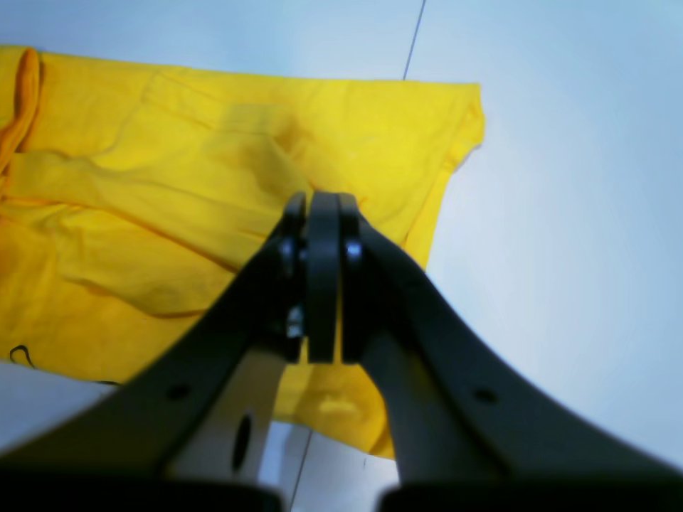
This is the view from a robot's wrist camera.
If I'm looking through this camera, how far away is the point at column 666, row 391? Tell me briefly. Somewhere near 228 mm.
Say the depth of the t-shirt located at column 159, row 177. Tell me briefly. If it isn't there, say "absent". Looks like 268 mm.
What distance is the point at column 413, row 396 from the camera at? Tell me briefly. It's 71 mm away.
